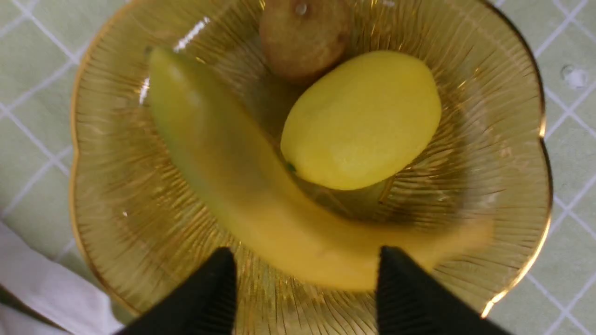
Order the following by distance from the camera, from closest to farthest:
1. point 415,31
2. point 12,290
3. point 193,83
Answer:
point 193,83 < point 12,290 < point 415,31

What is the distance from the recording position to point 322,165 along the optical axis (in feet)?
0.651

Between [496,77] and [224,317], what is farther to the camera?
[496,77]

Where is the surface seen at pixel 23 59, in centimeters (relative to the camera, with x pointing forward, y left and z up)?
(24.7, 16.2, 6.7)

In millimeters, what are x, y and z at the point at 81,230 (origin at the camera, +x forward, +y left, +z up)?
(205, 106, -28)

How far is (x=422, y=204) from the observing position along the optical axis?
0.253m

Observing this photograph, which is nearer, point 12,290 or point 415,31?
point 12,290

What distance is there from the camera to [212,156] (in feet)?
0.646

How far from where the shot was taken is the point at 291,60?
207 mm

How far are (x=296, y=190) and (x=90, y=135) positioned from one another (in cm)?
11.0

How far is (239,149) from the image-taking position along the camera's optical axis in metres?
0.199

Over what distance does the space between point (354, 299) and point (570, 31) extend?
222mm

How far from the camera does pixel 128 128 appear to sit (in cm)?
23.0

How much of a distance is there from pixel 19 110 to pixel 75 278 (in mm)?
103

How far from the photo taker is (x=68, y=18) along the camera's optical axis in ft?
0.826

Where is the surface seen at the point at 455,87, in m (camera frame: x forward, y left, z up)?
(0.251, -0.092, 0.051)

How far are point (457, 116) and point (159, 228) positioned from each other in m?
0.185

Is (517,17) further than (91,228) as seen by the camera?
Yes

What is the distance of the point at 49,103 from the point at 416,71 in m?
0.206

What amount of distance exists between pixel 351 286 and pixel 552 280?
0.446ft

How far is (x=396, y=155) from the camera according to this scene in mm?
197

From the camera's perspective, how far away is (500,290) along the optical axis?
21.9 centimetres

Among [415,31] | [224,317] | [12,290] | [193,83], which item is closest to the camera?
[224,317]
